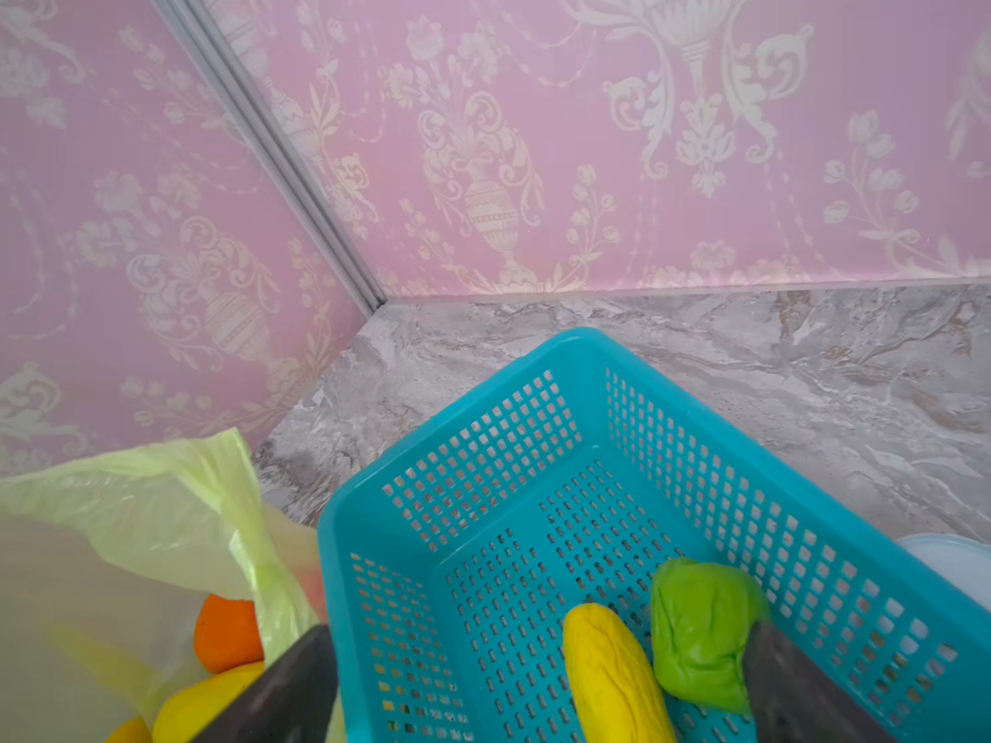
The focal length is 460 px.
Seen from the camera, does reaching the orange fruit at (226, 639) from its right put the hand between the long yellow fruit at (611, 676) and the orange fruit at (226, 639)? Yes.
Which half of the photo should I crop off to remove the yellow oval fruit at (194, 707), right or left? Left.
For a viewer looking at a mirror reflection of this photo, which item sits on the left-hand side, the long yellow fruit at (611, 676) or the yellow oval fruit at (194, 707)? The long yellow fruit.
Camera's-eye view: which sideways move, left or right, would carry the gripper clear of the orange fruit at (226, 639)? Right.
